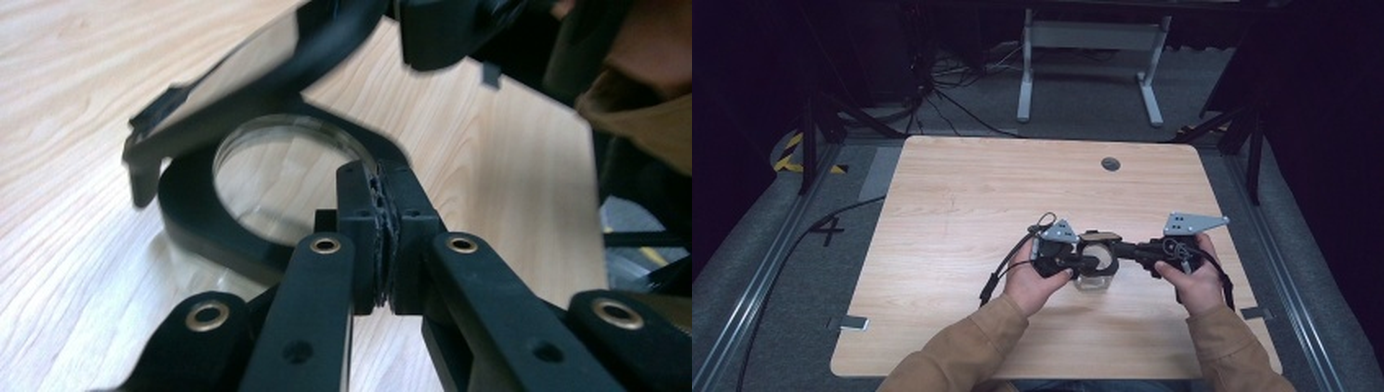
How far off is the spot at pixel (70, 144) from whoever took this picture?
1. 0.41 m
2. 0.20 m
=> 2
Checking: how far is the black collar located at (193, 215) from the spot at pixel (479, 110)?
1. 0.30 m
2. 0.60 m
3. 1.20 m
4. 2.41 m
=> 1
how far between the spot at pixel (590, 142) and the spot at pixel (130, 348)
1. 0.41 m
2. 0.25 m
3. 0.15 m
4. 0.09 m
=> 1
From the camera, how far is the spot at pixel (23, 278)?
1. 0.68 m
2. 0.32 m
3. 0.15 m
=> 3
